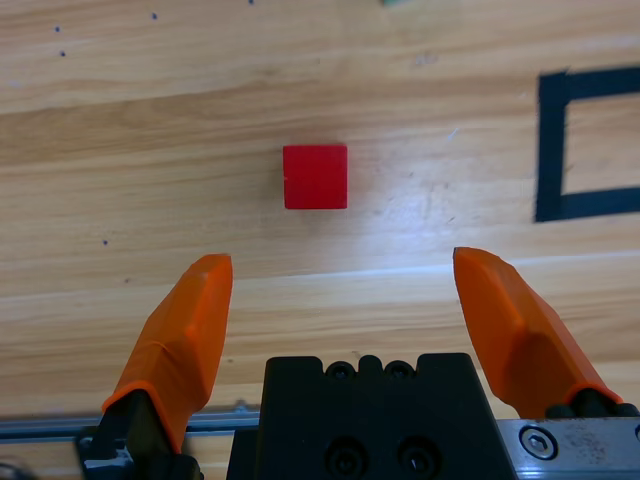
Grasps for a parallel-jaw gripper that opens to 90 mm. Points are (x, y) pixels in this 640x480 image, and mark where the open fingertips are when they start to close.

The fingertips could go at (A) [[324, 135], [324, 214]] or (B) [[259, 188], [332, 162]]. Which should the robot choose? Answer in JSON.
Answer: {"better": "A", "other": "finger_hits_object"}

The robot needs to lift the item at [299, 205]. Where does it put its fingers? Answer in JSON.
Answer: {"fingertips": [[274, 175], [362, 175]]}

